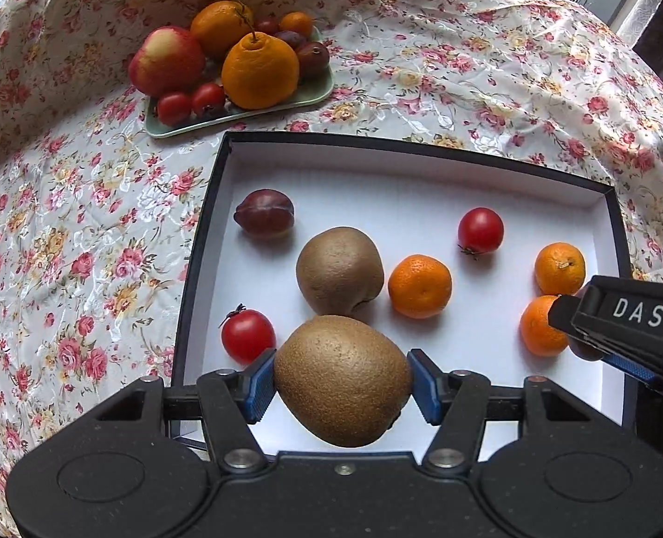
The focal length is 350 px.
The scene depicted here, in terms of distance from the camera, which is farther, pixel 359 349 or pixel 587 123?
pixel 587 123

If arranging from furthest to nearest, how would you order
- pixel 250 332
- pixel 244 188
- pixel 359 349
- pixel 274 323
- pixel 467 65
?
pixel 467 65 → pixel 244 188 → pixel 274 323 → pixel 250 332 → pixel 359 349

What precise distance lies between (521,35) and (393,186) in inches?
12.28

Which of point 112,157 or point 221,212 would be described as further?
point 112,157

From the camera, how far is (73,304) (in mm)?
230

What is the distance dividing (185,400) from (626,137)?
417 millimetres

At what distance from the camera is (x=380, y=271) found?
20.2 cm

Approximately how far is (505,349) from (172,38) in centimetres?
37.3

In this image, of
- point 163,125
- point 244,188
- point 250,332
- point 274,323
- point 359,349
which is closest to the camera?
point 359,349

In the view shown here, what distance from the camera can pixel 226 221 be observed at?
0.248 metres

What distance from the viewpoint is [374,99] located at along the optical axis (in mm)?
282

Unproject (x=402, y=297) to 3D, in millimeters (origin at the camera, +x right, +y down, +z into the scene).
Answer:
(43, 17, 206)

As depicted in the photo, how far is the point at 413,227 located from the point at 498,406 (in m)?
0.172

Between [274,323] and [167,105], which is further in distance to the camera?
[167,105]

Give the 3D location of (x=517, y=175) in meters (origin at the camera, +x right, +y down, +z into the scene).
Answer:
(0.140, -0.072, 0.230)

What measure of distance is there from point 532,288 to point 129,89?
0.442 metres

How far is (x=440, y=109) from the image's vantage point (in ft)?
0.920

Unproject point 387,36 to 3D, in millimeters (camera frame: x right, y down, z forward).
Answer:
(61, -264, 325)

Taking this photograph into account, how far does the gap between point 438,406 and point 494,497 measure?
51 millimetres

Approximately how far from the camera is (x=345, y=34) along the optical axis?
0.321 m

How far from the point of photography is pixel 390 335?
0.730 feet

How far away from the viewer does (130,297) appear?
23.2cm

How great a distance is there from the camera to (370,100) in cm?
28.1
